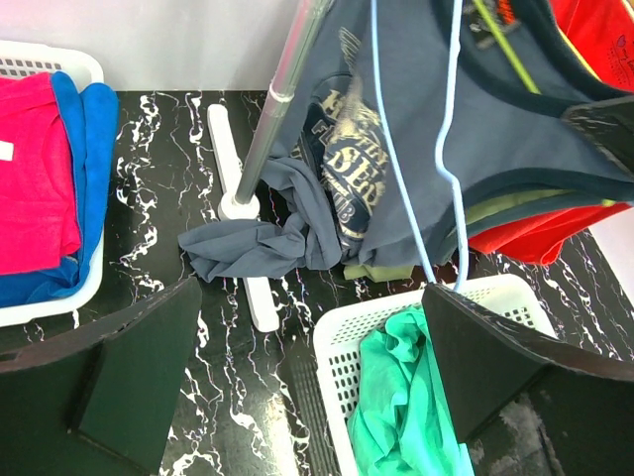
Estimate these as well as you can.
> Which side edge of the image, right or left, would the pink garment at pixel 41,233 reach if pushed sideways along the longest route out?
right
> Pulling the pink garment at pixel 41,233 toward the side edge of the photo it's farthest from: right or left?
right
